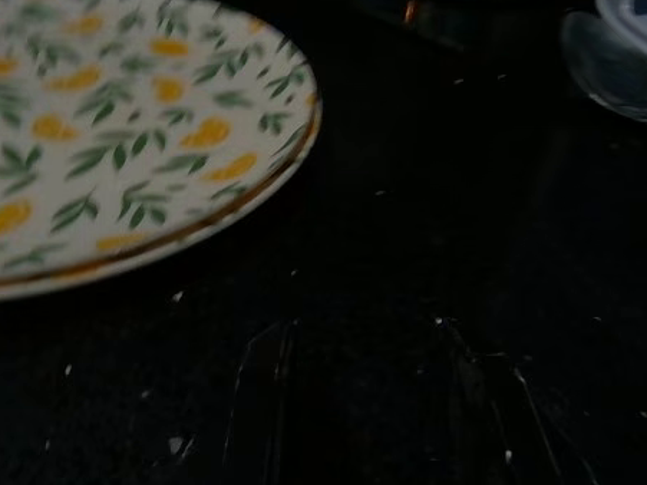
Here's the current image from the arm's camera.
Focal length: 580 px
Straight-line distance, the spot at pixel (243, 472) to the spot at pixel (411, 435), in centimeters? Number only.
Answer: 6.2
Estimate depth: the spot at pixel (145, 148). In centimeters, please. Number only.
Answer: 20.4
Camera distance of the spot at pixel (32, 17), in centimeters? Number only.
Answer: 27.3
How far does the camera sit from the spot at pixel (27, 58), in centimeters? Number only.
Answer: 25.1
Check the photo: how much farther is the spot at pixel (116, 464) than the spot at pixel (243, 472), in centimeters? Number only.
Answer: 5.3
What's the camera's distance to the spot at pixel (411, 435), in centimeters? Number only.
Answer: 11.9
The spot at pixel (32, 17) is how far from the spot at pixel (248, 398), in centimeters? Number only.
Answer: 26.3
